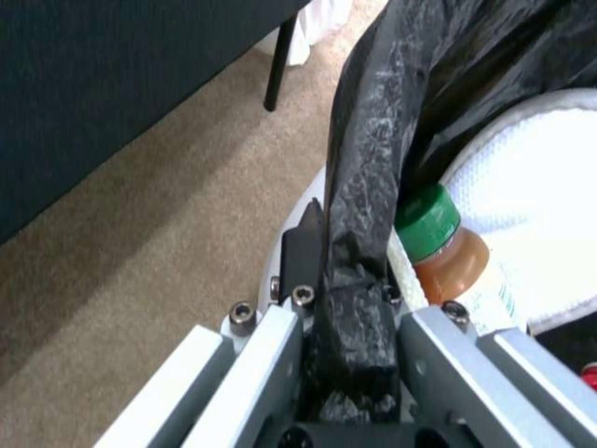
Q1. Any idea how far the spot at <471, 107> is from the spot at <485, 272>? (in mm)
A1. 70 millimetres

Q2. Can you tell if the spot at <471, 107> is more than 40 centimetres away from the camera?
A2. no

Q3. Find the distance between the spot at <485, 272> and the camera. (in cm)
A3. 16.6 centimetres

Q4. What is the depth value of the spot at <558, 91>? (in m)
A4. 0.172 metres

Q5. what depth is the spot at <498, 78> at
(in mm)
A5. 165 millimetres

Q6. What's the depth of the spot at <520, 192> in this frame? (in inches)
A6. 7.3 inches

